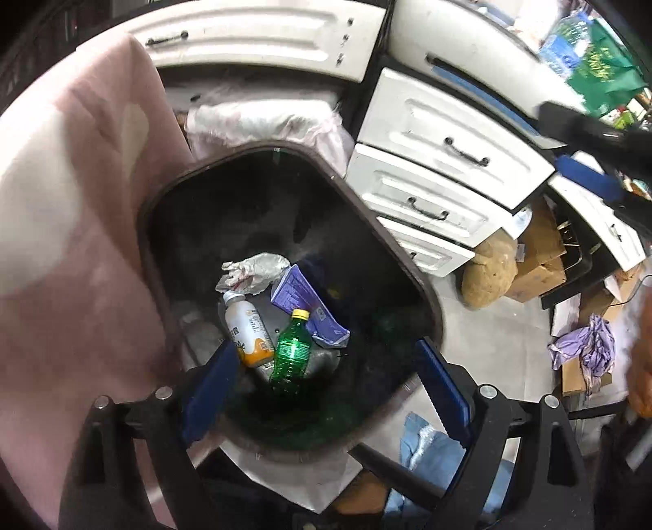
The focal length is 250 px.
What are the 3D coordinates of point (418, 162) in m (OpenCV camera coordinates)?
(0.194, -0.235, 0.470)

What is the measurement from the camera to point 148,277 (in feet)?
0.553

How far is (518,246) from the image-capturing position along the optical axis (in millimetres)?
780

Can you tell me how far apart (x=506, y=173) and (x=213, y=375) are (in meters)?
0.610

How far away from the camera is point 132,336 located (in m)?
0.098

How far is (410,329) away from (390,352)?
0.047m

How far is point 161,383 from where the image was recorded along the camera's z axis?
11.9 cm

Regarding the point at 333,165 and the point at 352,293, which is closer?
the point at 352,293

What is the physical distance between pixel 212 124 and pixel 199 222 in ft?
0.980

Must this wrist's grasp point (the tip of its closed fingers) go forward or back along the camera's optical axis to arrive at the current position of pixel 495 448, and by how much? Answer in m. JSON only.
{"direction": "back", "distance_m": 0.088}

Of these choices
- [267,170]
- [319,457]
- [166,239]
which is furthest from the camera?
[267,170]

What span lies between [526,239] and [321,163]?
3.146 ft

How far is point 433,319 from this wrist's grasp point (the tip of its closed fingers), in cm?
12.0

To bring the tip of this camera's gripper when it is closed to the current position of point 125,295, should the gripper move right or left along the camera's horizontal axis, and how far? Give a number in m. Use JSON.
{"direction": "left", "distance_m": 0.103}

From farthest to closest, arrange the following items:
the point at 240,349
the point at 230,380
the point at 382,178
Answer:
1. the point at 382,178
2. the point at 240,349
3. the point at 230,380

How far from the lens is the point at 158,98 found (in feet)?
0.473

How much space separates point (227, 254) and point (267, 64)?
0.350 m

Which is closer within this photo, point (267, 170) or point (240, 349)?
point (267, 170)

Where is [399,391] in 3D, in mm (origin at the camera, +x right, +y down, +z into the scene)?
(56, 91, 173)

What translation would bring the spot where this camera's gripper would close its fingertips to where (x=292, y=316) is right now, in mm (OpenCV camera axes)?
(-64, 45, 325)

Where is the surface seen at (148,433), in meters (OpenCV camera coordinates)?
(-0.050, 0.045, 0.045)

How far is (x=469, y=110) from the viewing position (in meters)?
0.325

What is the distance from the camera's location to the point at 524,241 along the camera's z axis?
77.7 centimetres

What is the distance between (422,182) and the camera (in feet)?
1.623

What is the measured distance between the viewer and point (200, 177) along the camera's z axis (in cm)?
23.4

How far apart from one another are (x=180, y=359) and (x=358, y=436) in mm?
140
